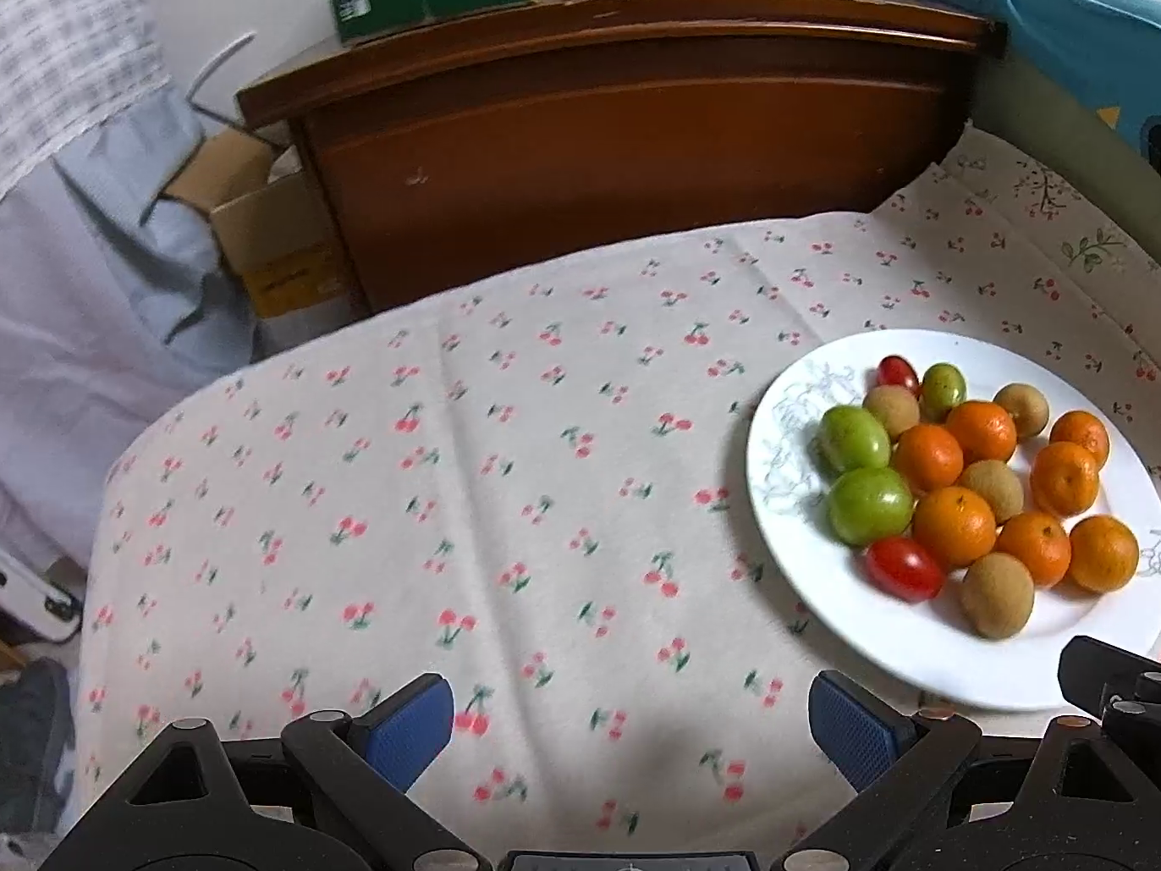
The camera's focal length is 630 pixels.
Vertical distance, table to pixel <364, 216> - 0.045 metres
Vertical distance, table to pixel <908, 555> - 0.023 metres
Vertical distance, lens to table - 0.207 metres
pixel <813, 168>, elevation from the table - 0.034 metres
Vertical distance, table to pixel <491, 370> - 0.000 metres
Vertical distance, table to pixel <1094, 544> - 0.030 metres
